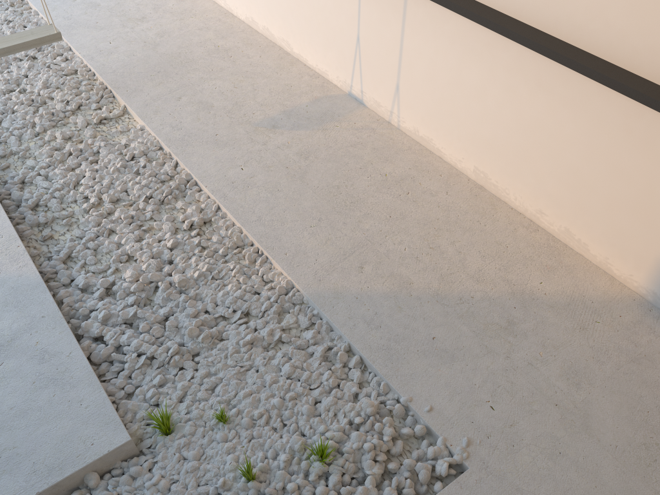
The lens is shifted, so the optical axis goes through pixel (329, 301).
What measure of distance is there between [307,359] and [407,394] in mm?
397

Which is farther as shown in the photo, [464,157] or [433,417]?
[464,157]

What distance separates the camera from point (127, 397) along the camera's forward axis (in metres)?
2.06

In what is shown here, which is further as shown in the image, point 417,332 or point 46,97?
point 46,97

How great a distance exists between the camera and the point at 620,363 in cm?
208

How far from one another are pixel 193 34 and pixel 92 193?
5.36 feet

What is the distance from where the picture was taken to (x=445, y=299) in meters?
2.29

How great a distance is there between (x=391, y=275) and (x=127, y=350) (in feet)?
3.56

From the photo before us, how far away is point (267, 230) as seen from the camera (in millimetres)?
2553

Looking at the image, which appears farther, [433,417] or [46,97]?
[46,97]

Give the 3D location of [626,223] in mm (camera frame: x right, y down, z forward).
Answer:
(1143, -300, 2192)

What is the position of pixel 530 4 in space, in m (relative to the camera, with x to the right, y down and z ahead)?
(0.73, -1.08, 2.08)

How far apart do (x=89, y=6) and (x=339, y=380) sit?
3.60 m

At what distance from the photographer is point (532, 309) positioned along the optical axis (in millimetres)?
2249

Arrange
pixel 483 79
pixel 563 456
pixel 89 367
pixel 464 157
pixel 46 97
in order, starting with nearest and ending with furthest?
pixel 563 456 → pixel 89 367 → pixel 483 79 → pixel 464 157 → pixel 46 97

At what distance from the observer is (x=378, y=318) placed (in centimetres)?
222

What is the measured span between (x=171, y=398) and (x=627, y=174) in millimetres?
1846

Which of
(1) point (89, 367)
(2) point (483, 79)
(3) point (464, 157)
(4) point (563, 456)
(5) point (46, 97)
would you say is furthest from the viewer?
(5) point (46, 97)

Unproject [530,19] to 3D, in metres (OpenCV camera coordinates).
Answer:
(0.74, -1.04, 2.10)

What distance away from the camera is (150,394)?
2.01 metres

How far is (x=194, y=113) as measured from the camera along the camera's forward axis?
318 centimetres

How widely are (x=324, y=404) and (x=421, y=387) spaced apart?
0.35 metres

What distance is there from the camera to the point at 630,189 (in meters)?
2.11
